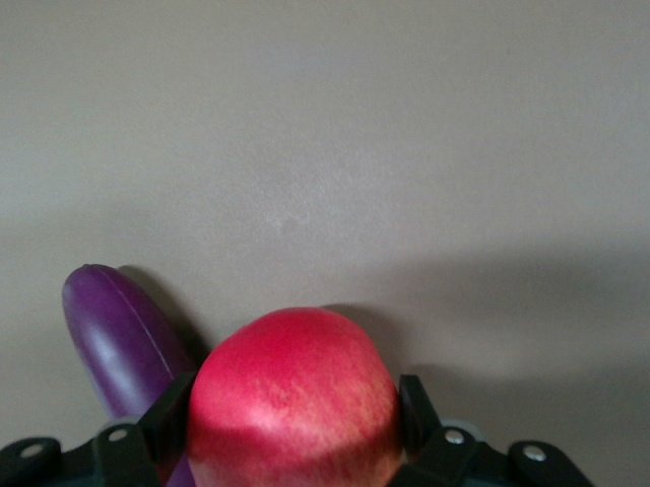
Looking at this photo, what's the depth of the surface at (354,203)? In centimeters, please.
17.4 centimeters.
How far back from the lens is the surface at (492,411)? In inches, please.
6.3 inches.
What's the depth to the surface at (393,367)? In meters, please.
0.170 meters.
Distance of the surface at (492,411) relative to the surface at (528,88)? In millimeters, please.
132 millimeters.
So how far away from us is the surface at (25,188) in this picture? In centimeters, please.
22.2 centimeters.
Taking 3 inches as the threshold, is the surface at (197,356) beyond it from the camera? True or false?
True.
